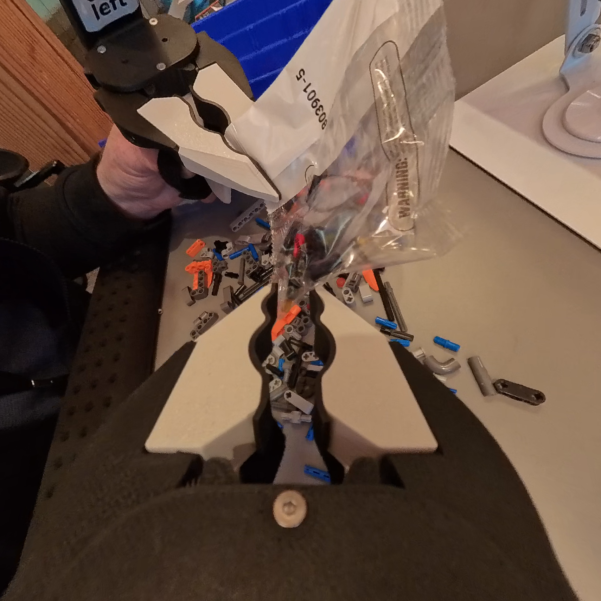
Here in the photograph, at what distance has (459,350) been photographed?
0.190 metres

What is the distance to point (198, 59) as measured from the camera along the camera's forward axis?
0.194 metres

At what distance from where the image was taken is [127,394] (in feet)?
0.809

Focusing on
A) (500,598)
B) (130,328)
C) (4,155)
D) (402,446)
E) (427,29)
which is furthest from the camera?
(4,155)

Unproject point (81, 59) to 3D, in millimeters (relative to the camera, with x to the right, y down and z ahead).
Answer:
(-1953, -2128, 2575)

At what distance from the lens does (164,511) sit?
46mm

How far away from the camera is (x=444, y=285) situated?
21.4cm

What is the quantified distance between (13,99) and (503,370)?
0.806 meters

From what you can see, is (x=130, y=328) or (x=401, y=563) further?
(x=130, y=328)

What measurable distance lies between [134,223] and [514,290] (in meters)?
0.369

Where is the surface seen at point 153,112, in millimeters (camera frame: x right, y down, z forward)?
(-91, -115, 178)

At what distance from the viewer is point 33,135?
548 millimetres

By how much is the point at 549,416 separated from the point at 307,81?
21.0 centimetres

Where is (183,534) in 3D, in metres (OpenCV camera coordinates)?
(-0.019, 0.038, 0.044)

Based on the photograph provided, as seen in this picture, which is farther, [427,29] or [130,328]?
[130,328]

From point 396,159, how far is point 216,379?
0.355 feet

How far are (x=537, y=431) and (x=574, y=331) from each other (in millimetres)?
65

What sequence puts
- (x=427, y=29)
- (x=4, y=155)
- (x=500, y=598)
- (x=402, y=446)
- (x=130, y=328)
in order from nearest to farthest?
(x=500, y=598) < (x=402, y=446) < (x=427, y=29) < (x=130, y=328) < (x=4, y=155)

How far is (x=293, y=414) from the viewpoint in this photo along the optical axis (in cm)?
19.9

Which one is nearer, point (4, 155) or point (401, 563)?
point (401, 563)

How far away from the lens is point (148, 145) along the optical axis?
178 millimetres

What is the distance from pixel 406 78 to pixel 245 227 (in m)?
0.238

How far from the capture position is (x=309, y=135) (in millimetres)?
135
